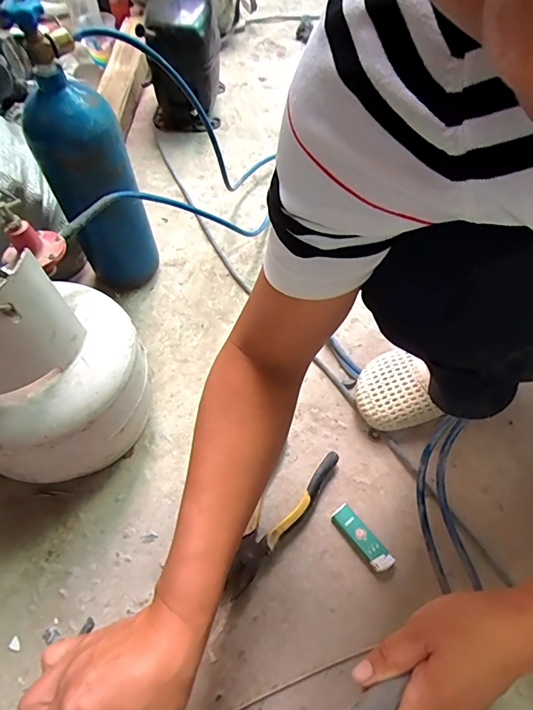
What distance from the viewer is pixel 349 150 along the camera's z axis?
0.190 meters

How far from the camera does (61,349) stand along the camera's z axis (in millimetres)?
393

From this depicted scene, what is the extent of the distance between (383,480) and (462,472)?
3.98 inches

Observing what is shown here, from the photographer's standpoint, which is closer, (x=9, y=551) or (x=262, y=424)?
(x=262, y=424)

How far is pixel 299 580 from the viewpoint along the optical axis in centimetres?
47.3

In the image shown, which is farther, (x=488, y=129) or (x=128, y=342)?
(x=128, y=342)

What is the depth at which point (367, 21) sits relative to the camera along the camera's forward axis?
0.164m

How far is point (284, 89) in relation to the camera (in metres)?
1.008

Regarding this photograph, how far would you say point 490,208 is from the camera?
0.577 feet

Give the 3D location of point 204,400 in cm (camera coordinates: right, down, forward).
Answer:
(-5.2, 3.8, 35.6)

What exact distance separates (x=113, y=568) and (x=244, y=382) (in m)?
0.293

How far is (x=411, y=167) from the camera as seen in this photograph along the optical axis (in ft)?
0.589

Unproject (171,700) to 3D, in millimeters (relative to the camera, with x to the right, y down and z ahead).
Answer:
(-62, 224, 275)

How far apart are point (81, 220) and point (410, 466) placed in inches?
18.84

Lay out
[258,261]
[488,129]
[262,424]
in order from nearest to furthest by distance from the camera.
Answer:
1. [488,129]
2. [262,424]
3. [258,261]

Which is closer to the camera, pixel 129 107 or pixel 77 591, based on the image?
pixel 77 591

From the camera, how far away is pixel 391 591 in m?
0.464

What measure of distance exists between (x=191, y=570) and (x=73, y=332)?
0.786 feet

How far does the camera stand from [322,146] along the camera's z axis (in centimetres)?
19.8

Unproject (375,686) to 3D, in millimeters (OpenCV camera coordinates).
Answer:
(76, 234, 300)

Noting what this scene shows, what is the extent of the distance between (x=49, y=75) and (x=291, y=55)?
877 millimetres

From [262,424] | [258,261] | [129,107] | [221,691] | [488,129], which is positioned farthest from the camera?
[129,107]

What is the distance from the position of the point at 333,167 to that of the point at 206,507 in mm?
250
